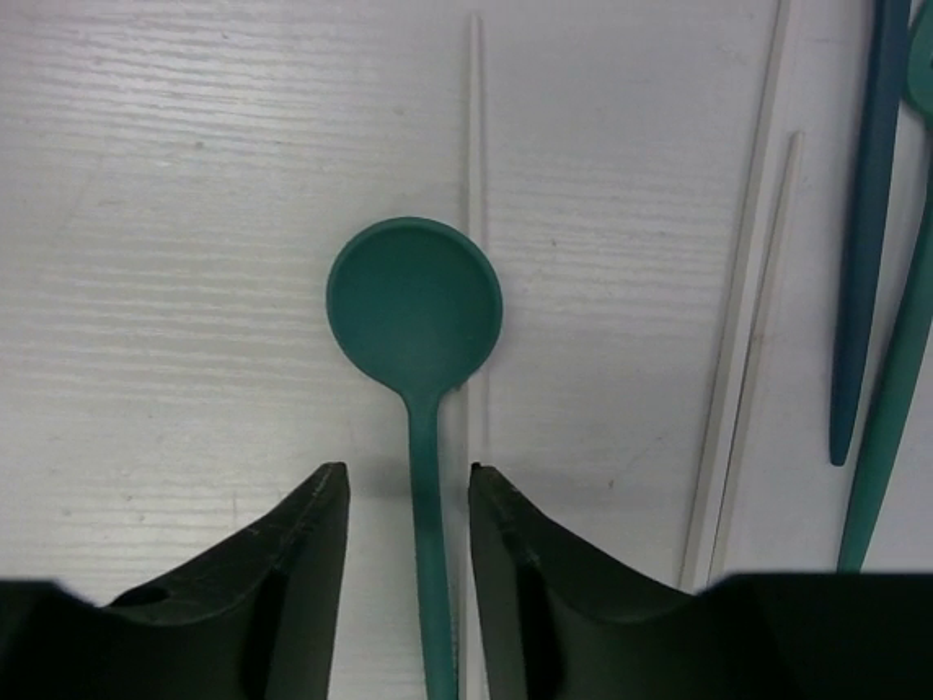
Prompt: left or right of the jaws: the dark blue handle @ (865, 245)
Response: Right

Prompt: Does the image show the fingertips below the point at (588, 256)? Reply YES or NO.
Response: YES

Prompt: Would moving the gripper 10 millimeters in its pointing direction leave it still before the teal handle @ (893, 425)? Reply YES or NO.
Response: YES

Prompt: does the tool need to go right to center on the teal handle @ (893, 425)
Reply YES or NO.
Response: YES

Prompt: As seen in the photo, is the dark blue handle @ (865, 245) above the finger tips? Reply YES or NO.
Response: YES

